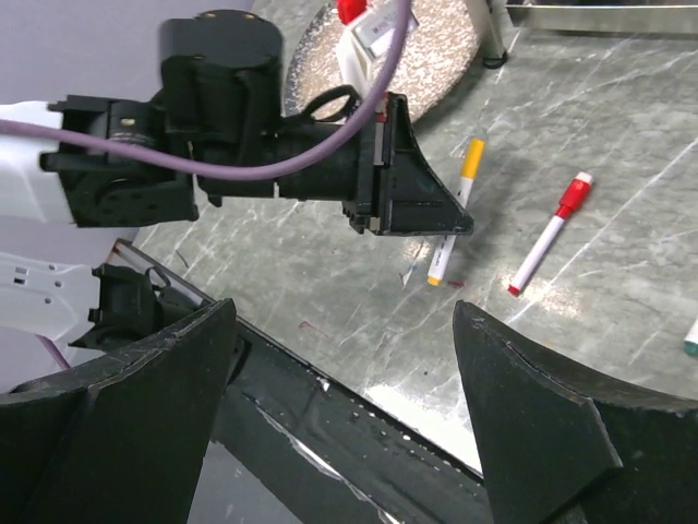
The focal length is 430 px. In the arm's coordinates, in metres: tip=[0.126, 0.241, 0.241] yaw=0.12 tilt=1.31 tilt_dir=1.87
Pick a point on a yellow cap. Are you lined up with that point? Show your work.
Yellow cap: at (476, 147)
Going straight down, the gripper lands at: (519, 377)
Offset right in the image: about 0.004 m
Offset up in the image: about 0.173 m
Image right, in the arm's axes = (cos(yaw), sin(yaw)) = (cos(0.12), sin(0.12)) = (0.993, 0.120)
Image up, in the arm's axes = (-sin(yaw), cos(yaw)) = (-0.120, 0.993)
Move = offset right * image right + offset up * image up = 0.004 * (0.993, 0.120) + 0.173 * (-0.120, 0.993) = (-0.017, 0.172) m
Goal = tip + move = (0.126, 0.241) + (-0.017, 0.172) = (0.109, 0.413) m
Length of the move = sqrt((-0.017)^2 + 0.172^2) = 0.173 m
Lined up (within 0.02 m)? 0.173 >= 0.02, so no
